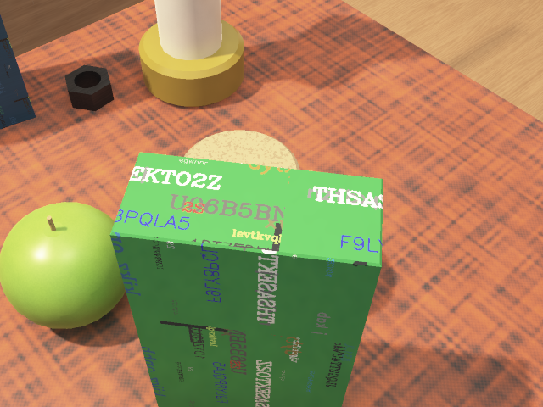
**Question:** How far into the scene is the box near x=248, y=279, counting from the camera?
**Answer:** 8.9 inches.

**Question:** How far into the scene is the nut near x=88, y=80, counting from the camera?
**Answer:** 19.9 inches.

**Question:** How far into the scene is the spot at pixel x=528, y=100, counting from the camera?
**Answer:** 64.9 inches.

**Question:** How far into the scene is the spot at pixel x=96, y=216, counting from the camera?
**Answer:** 13.9 inches.

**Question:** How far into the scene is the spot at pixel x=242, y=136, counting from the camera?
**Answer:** 13.0 inches.

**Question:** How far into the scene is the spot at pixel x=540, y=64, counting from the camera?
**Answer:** 68.8 inches.

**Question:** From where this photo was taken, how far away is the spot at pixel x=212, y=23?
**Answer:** 18.3 inches.

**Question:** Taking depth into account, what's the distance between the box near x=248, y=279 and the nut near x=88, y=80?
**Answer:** 13.1 inches.

